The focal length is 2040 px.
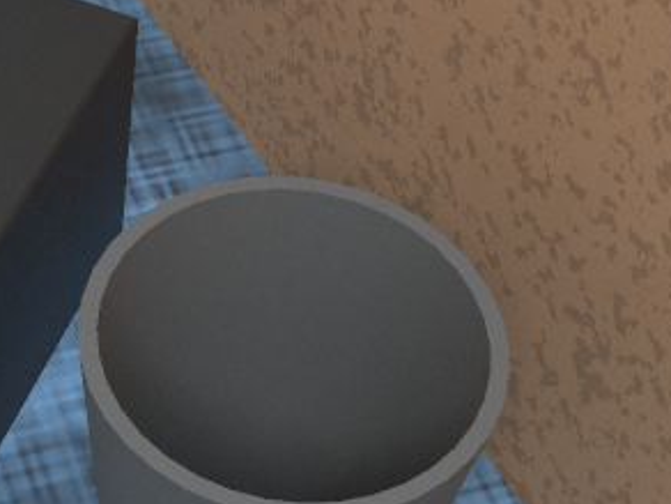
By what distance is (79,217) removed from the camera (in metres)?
0.413

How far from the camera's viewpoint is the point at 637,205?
351 millimetres

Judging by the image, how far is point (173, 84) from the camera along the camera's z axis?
19.22 inches

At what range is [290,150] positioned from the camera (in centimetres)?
46.1

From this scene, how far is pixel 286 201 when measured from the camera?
0.343 meters

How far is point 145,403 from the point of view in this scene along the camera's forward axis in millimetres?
360

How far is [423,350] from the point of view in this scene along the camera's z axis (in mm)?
350

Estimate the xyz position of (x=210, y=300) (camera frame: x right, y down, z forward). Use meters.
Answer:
(-0.022, 0.008, 0.355)

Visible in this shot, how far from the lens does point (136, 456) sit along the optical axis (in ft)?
0.997

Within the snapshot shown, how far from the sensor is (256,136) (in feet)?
1.555
